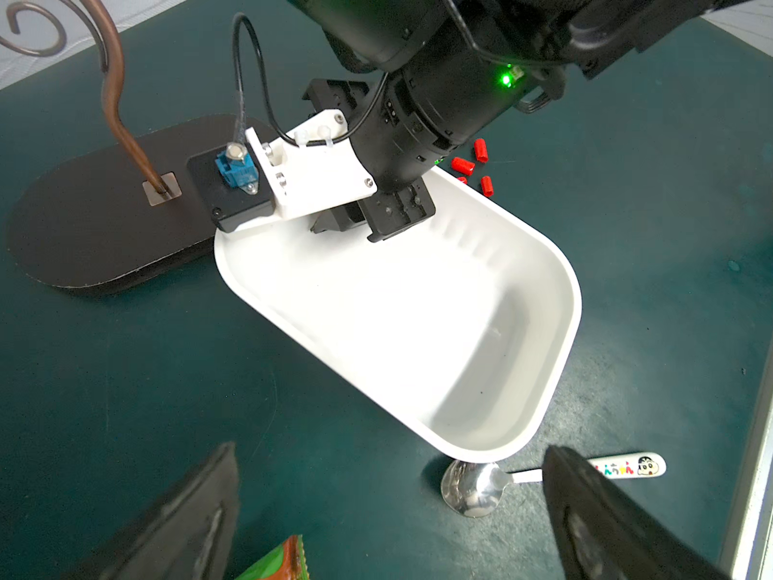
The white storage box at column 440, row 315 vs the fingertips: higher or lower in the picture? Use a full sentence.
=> The white storage box at column 440, row 315 is higher in the picture.
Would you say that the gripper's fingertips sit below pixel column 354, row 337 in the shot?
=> Yes.
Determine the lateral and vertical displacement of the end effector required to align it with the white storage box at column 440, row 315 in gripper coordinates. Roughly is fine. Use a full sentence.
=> Aligning the claw with the white storage box at column 440, row 315 in the gripper's own frame takes 4 cm to the right and 6 cm down.
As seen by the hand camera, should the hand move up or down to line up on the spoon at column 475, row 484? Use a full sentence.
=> To aim directly at the spoon at column 475, row 484, the end effector must shift, in its own camera frame, down.
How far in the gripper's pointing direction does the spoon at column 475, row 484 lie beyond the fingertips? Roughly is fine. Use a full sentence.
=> Along where the gripper points, the separation between its tips and the spoon at column 475, row 484 is 8 cm.
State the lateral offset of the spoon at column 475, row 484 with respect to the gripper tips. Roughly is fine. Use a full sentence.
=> Measured sideways from the fingers, the position of the spoon at column 475, row 484 is 5 cm to the right.
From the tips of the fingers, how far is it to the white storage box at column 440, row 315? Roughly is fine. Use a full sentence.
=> The white storage box at column 440, row 315 is located 19 cm from the end effector's fingertips.
